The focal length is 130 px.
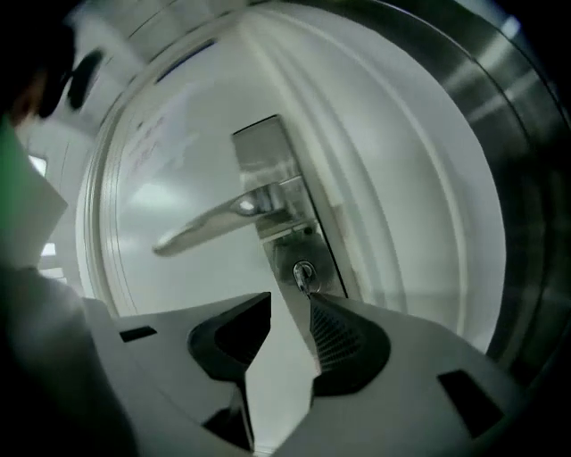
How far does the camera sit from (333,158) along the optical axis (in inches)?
4.38

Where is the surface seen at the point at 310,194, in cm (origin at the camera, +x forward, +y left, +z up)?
(14.3, -2.6, 3.7)

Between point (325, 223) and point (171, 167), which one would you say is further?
point (171, 167)

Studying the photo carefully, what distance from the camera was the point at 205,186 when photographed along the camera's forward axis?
17.0cm

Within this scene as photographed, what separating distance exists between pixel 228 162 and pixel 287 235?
0.419 ft

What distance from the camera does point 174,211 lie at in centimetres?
18.1

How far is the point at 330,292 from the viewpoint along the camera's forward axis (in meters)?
0.132

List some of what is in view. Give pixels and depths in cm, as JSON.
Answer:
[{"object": "lever handle", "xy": [215, 226], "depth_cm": 9.1}, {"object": "key", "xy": [303, 276], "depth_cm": 13.5}]

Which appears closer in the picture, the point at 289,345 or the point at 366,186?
the point at 366,186

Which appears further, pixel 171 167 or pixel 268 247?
pixel 171 167

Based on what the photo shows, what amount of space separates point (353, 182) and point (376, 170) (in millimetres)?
23

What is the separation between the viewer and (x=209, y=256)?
0.168m

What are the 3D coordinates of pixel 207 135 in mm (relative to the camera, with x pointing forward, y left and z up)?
(172, 127, 148)

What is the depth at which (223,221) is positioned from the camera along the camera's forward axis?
90mm

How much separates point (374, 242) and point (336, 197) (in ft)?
0.170

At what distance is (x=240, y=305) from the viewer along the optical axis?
73 mm

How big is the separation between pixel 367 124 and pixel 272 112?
0.126 meters

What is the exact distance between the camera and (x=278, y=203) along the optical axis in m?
0.091
